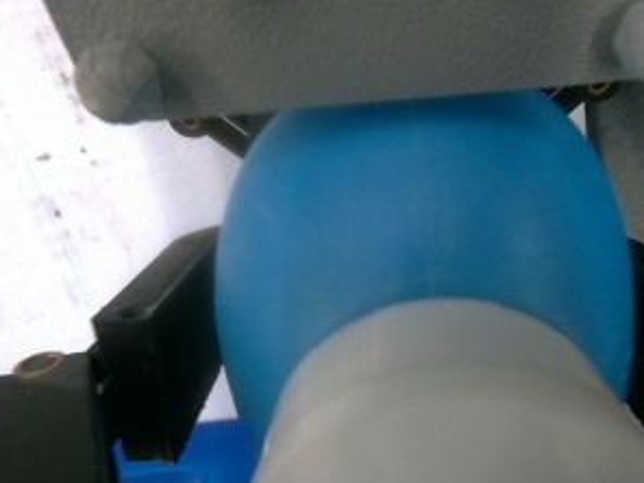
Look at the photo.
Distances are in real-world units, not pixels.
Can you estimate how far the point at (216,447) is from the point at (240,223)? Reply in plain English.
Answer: Approximately 25.6cm.
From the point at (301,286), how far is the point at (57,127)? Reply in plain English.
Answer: approx 25.1cm
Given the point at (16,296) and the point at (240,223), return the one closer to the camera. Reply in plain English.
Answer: That's the point at (240,223).
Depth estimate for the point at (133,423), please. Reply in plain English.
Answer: Around 7.7cm.
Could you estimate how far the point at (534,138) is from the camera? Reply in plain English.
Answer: 6.6cm, roughly.
